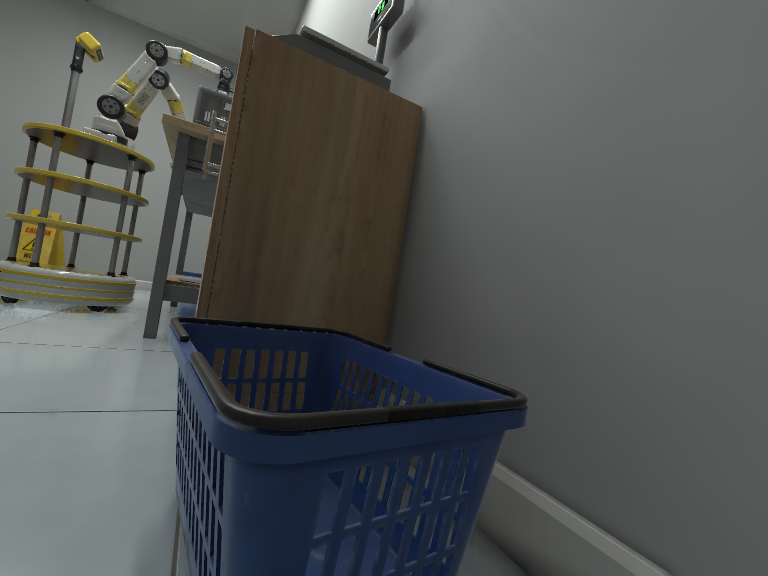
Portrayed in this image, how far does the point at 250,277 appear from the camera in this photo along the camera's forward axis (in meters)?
0.71

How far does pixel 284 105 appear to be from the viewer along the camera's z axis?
72.3cm

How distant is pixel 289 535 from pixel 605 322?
15.40 inches

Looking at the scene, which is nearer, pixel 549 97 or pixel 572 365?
pixel 572 365

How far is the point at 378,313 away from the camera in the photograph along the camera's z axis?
846mm

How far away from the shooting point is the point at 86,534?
39.3cm

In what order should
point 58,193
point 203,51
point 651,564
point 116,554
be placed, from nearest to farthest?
point 651,564, point 116,554, point 58,193, point 203,51

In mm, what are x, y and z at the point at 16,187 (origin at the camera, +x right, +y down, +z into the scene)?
(-3379, -924, 3218)

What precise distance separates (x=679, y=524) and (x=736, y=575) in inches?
1.72

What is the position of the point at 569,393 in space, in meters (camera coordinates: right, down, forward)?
(0.232, 0.132, 0.438)

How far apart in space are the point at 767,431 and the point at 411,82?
0.98 m

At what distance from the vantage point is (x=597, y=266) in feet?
1.41

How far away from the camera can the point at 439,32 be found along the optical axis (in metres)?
0.86

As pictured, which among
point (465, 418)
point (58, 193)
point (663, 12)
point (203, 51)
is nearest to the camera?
point (465, 418)

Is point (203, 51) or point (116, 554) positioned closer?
point (116, 554)

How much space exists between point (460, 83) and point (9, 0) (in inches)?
187.58

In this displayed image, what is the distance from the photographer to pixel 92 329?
4.725ft

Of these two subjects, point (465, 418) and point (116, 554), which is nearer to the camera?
point (465, 418)

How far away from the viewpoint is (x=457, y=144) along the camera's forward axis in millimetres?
727

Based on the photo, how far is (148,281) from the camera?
3.71 metres

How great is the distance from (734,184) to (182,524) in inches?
27.10

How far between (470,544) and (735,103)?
0.59 metres

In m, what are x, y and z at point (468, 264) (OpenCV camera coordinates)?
(0.155, -0.043, 0.641)
